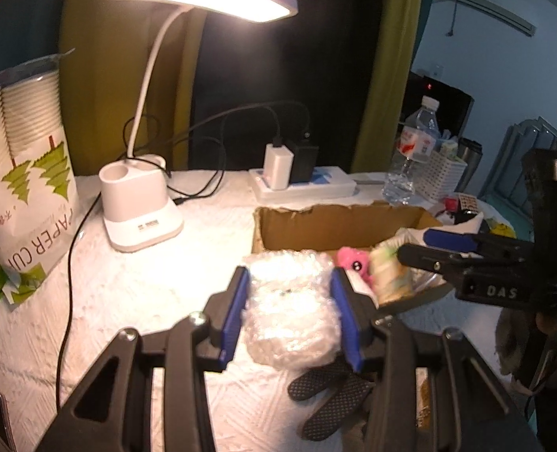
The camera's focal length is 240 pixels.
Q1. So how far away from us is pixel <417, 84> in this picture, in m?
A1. 1.340

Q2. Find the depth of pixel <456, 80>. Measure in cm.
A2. 135.2

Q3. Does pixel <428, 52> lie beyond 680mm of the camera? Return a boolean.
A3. True

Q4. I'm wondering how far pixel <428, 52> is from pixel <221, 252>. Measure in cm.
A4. 234.7

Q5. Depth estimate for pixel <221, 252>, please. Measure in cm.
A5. 27.9

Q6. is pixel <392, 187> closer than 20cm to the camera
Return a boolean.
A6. False

